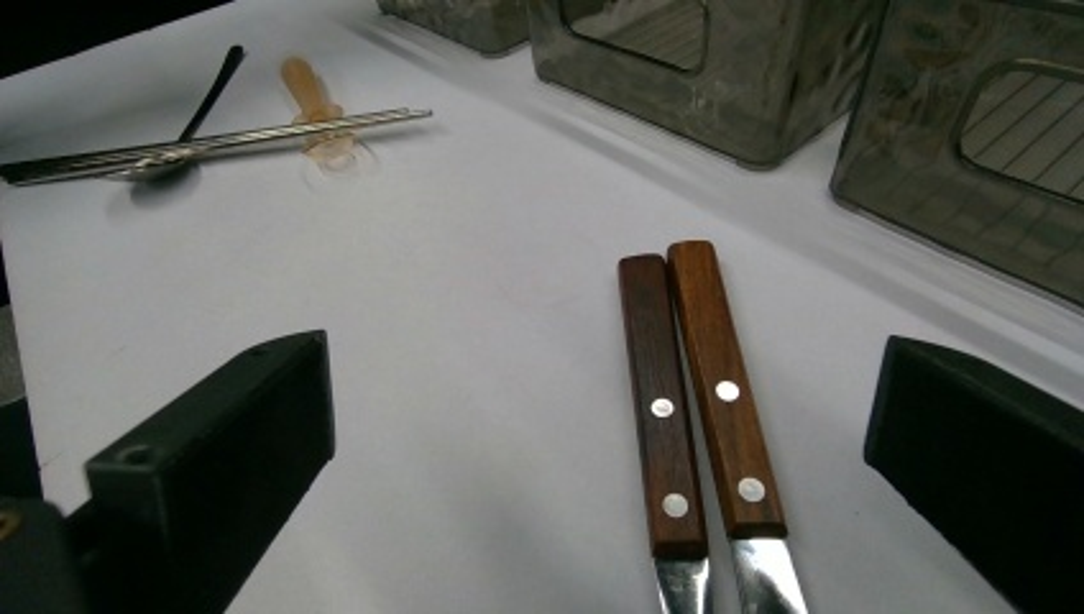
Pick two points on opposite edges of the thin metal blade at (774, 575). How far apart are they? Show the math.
Physical size ≈ 1.2 cm
Edge pixels: (740, 582), (793, 572)
Size in the image = √((793 - 740)² + (582 - 572)²) = 54 px
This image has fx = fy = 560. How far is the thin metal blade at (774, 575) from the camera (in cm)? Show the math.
Depth = focal length · physical size / size in the image = 560 · 1.2 / 54 = 12.4 cm
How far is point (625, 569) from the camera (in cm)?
13.0
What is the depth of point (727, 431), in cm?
13.9
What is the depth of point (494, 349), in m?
0.180
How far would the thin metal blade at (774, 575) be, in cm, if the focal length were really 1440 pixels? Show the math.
Depth = focal length · physical size / size in the image = 1440 · 1.2 / 54 = 32.0 cm
